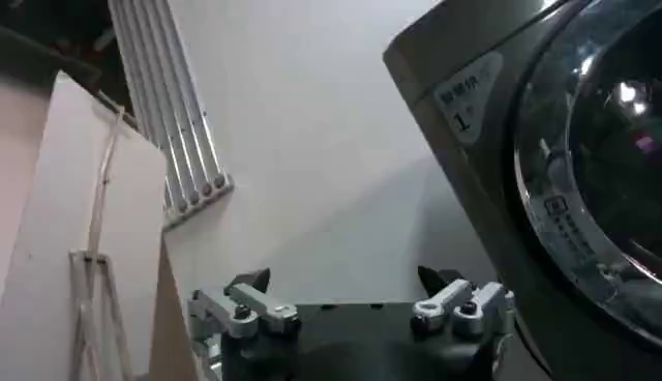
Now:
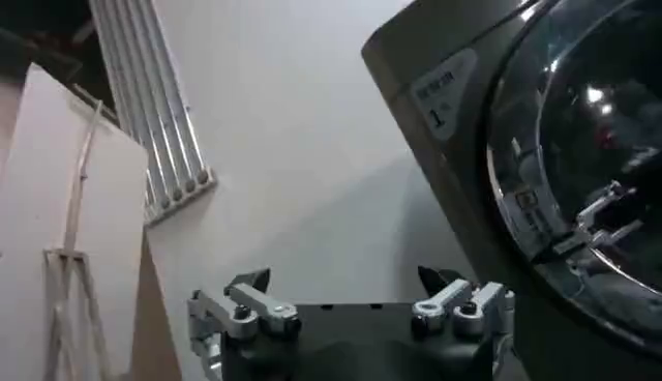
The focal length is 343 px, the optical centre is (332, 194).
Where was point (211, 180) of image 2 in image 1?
[227, 184]
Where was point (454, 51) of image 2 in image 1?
[478, 54]
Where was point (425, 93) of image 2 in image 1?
[450, 97]
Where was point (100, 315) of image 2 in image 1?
[122, 316]
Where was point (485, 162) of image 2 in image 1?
[512, 164]
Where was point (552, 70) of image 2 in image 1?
[583, 72]
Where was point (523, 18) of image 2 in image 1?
[552, 19]
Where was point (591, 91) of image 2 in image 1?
[624, 92]
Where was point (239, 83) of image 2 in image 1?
[255, 88]
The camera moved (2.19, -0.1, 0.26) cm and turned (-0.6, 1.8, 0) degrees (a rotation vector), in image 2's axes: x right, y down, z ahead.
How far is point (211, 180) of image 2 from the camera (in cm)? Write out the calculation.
Same point in image 1: (227, 184)
Lens distortion: small
Without the rotation = (227, 184) rotated by (0.6, -1.8, 0) degrees = (215, 180)
Disparity in x = 215 - 211 = 4 px, too small to triangulate
Depth by eye ≈ 171.5 cm
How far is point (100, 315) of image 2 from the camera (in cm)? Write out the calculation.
Same point in image 1: (122, 316)
Lens distortion: small
Without the rotation = (122, 316) rotated by (0.6, -1.8, 0) degrees = (108, 314)
Disparity in x = 108 - 100 = 8 px, too small to triangulate
Depth by eye ≈ 111.5 cm
